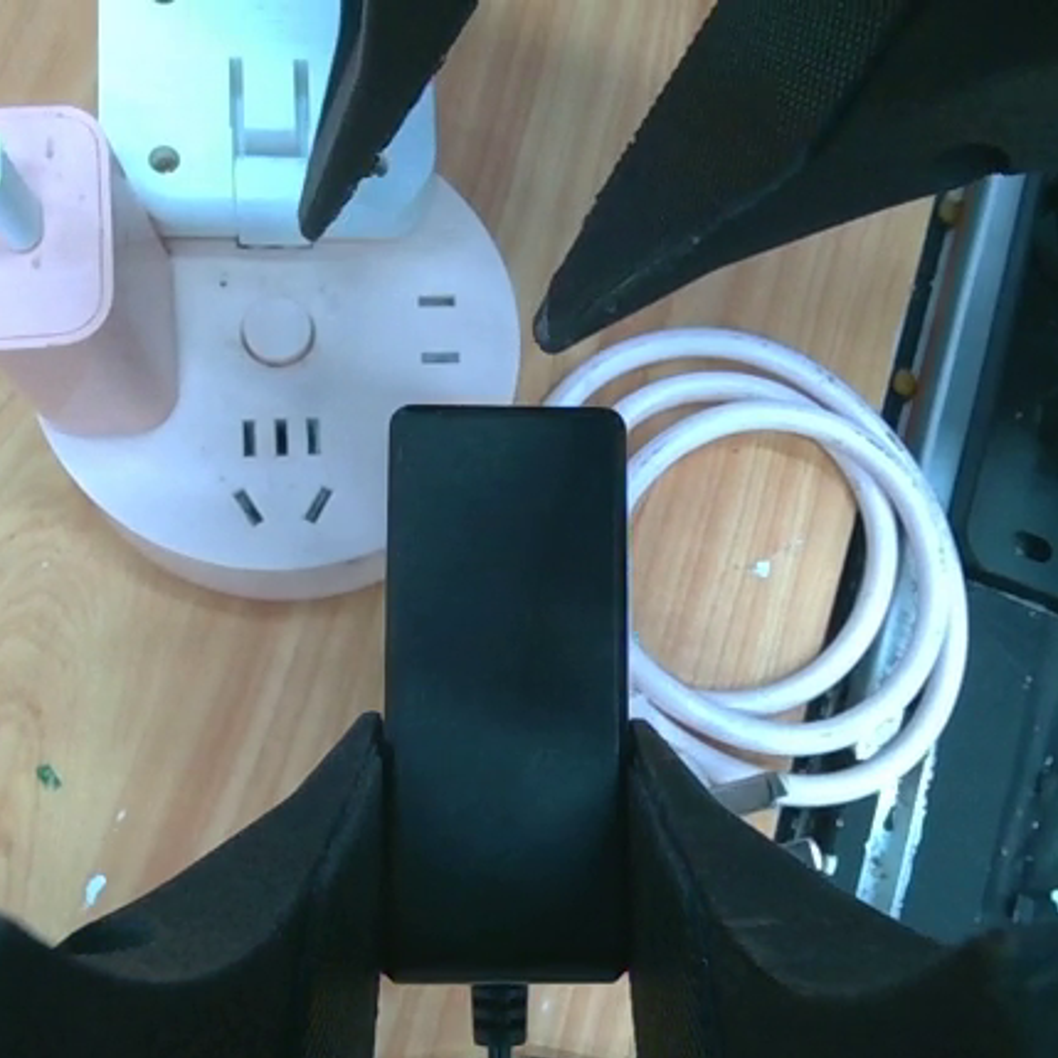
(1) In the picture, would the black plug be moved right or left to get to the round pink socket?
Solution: left
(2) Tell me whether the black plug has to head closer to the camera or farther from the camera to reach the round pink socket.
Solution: farther
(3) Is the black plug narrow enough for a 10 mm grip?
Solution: no
